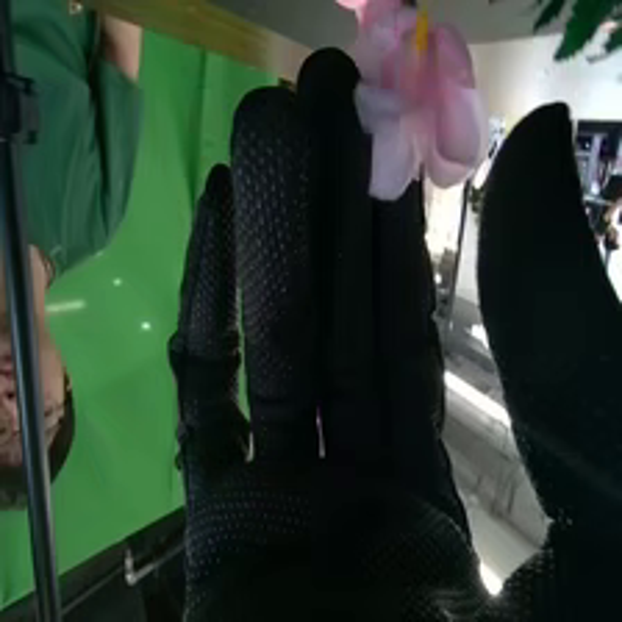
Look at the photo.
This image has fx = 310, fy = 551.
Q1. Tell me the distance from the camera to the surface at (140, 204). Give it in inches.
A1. 42.8 inches

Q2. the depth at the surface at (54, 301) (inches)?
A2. 38.8 inches

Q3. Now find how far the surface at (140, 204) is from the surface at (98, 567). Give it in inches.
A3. 71.2 inches

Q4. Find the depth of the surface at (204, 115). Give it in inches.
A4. 45.9 inches

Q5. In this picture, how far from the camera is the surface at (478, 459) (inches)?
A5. 119.7 inches

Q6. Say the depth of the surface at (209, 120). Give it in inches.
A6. 46.5 inches

